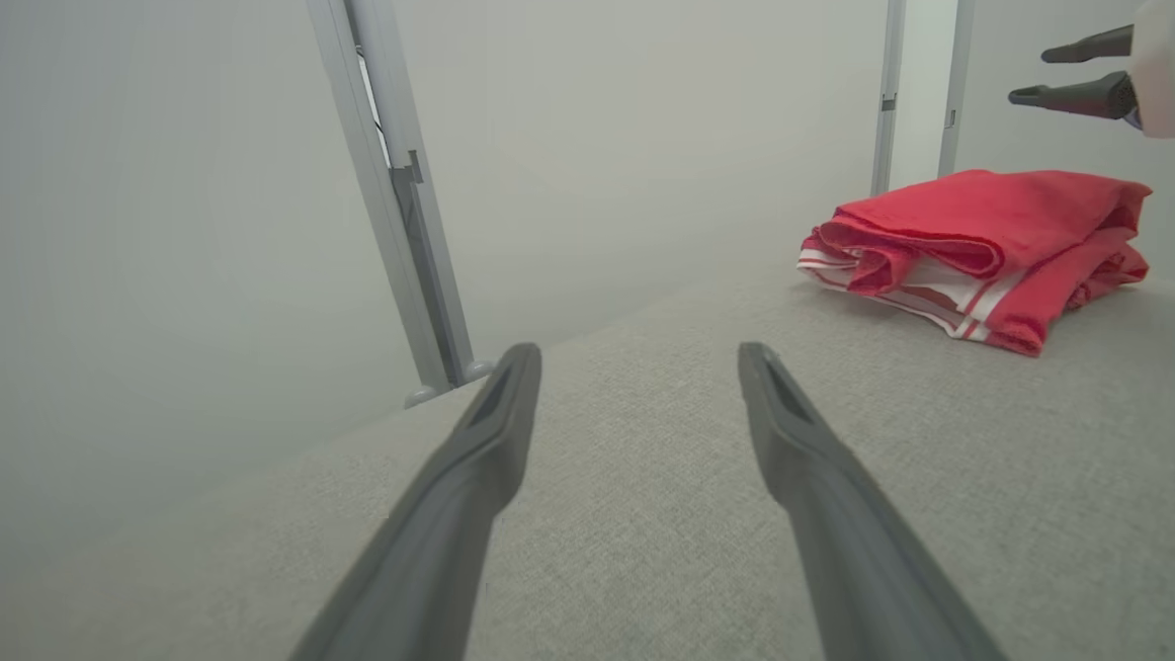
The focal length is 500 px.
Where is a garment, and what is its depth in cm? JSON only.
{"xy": [987, 250], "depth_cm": 29.2}
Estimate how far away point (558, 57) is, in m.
0.589
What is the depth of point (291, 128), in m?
0.443
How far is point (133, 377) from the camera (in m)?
0.405
